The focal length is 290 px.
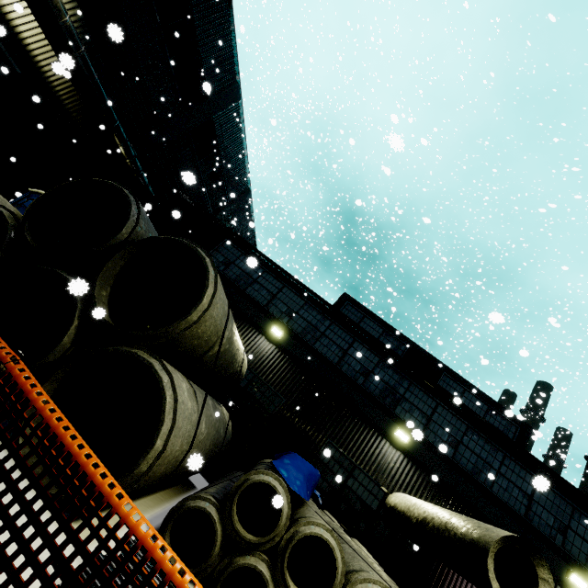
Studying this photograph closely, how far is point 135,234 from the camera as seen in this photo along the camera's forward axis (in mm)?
5473

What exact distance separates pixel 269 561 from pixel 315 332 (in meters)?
8.36

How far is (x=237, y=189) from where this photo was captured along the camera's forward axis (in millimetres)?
23594

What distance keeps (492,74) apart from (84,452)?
1128cm

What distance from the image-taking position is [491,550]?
16.3ft

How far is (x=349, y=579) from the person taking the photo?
4535 millimetres

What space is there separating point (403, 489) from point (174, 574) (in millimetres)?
10203

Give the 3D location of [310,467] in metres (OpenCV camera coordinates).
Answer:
(0.33, 3.59, 6.09)

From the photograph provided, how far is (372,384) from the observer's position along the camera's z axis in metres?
11.5

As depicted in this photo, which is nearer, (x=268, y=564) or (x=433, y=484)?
(x=268, y=564)

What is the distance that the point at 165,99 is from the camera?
48.5 feet

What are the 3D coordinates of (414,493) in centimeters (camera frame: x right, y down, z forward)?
(402, 665, 978)

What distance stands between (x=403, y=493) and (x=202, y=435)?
7.61 metres

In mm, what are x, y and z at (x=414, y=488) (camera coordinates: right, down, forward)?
(4048, 6511, 9852)

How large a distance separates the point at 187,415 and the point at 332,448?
7.50 m

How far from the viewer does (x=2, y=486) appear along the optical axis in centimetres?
316

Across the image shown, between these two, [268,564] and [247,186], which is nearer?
[268,564]

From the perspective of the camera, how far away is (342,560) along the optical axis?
452cm

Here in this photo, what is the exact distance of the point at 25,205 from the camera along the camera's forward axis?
9.68 metres

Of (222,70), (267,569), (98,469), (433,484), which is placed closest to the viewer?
(98,469)

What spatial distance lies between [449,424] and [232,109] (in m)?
20.5

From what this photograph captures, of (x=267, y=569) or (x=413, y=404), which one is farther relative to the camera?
(x=413, y=404)

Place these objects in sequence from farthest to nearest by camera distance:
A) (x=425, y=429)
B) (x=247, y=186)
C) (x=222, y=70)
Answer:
(x=247, y=186), (x=222, y=70), (x=425, y=429)
